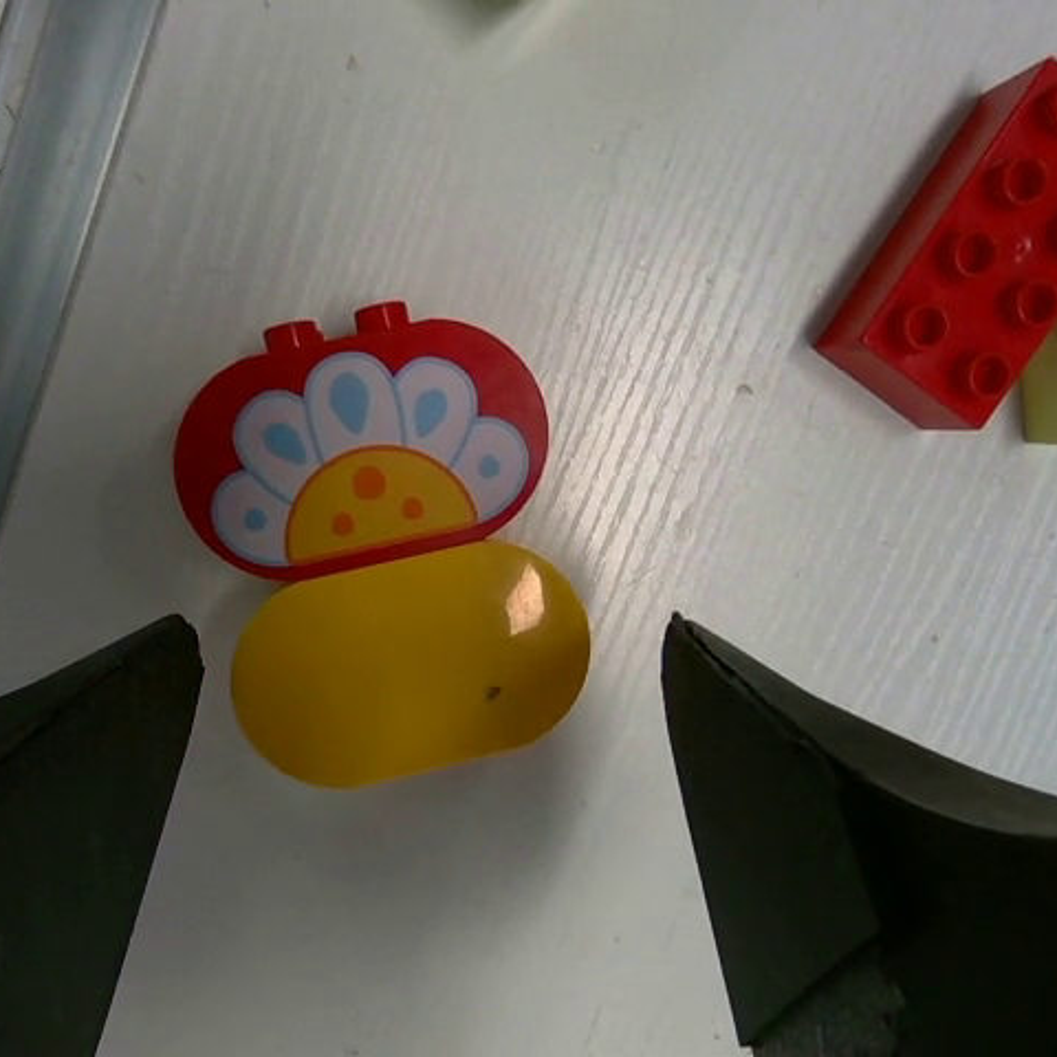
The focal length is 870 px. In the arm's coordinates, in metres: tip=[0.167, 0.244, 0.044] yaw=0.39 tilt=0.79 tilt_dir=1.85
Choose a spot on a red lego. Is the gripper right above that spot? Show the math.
Red lego: pixel (1033, 186)
Spot straight below the gripper: (428, 637)
Gap right in the image ~ 0.114 m
Gap up in the image ~ 0.084 m
Image right, in the arm's axes = (cos(yaw), sin(yaw)) = (cos(0.39), sin(0.39)) = (0.925, 0.380)
Image up, in the arm's axes = (-sin(yaw), cos(yaw)) = (-0.380, 0.925)
Move = gap right * image right + gap up * image up = 0.114 * (0.925, 0.380) + 0.084 * (-0.380, 0.925) = (0.074, 0.121) m
New position = tip + move = (0.167, 0.244) + (0.074, 0.121) = (0.241, 0.365) m
Distance to move = sqrt(0.074**2 + 0.121**2) = 0.142 m
Lined up (within 0.02 m)? 0.142 >= 0.02, so no
